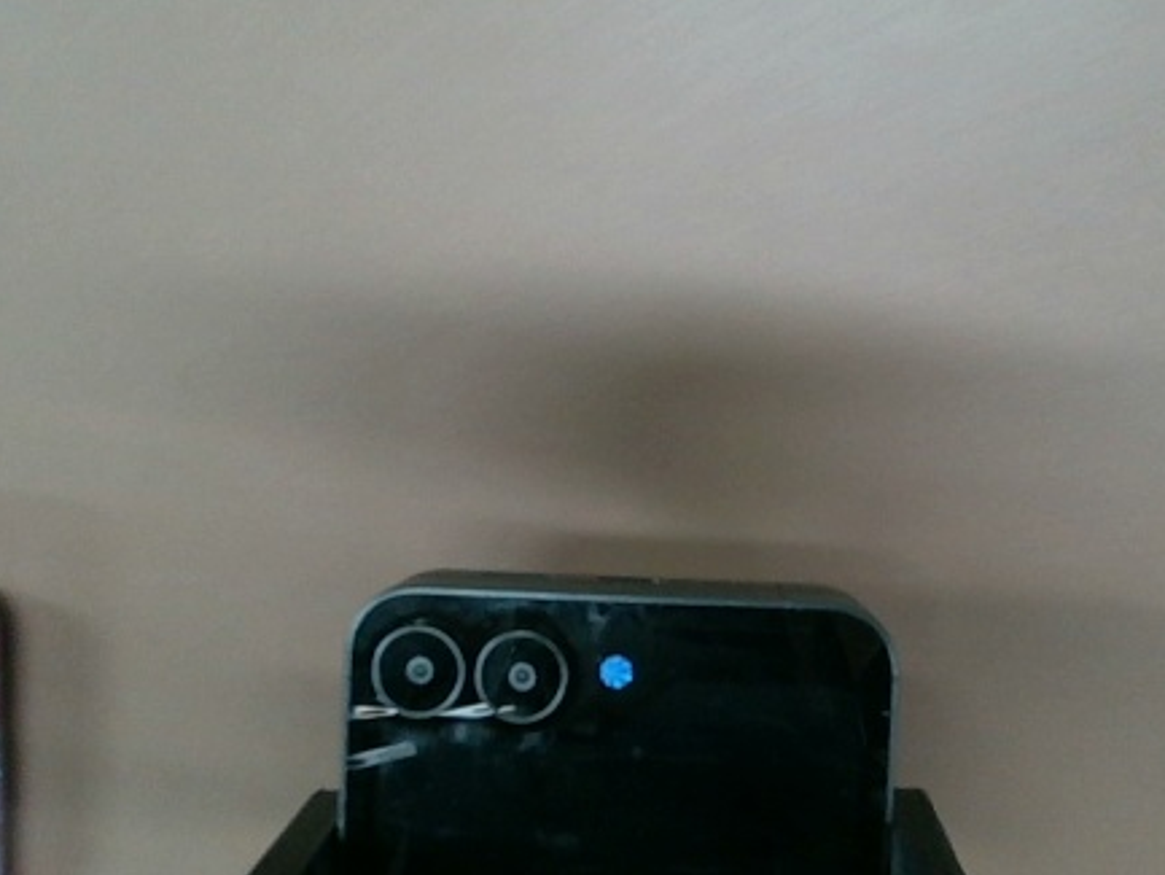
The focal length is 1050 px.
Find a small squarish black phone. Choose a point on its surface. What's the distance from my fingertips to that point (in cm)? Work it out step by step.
Where the fingertips would meet: pixel (618, 829), depth ≈ 16.4 cm
Small squarish black phone: pixel (617, 784), depth ≈ 13.0 cm
Forward = object depth - fingertip depth = 13.0 - 16.4 = -3.4 cm
Right of the fingertips ≈ 0.2 cm
Down from the fingertips ≈ -1.8 cm
Straight-line distance = √(forward² + right² + down²) = √((-3.4)² + 0.2² + (-1.8)²) = 3.9 cm
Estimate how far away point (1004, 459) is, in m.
0.188
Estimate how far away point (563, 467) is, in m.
0.196
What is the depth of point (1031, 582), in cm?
19.3
